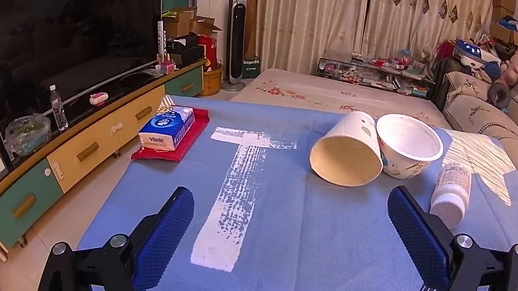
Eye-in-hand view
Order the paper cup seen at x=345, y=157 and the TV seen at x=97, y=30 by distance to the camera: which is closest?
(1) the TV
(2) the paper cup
(2)
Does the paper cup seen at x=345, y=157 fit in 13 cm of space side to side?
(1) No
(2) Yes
(2)
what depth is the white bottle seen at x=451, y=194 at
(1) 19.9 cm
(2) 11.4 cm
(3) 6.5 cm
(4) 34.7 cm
(1)
